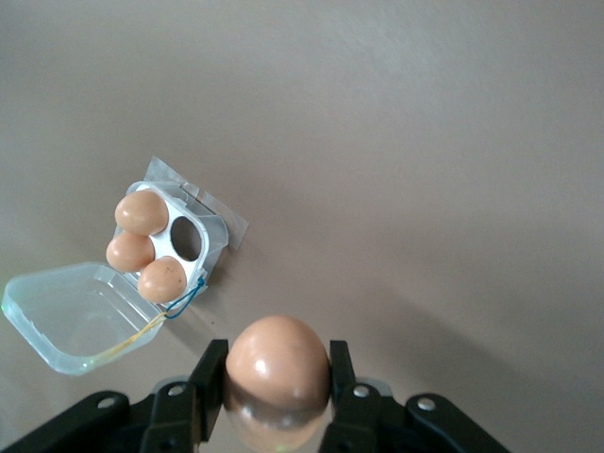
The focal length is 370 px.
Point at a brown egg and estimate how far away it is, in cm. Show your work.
Position in the image: (142, 212)
Edges: (142, 191), (142, 235)
Size in the image = 235 − 191 = 44 px
True size ≈ 4.0 cm
Depth = focal length × true size ÷ size in the image = 370 × 4.0 ÷ 44 = 33.6 cm
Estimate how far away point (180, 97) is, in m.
0.344
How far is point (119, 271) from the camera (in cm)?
34.3
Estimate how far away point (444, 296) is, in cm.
27.0
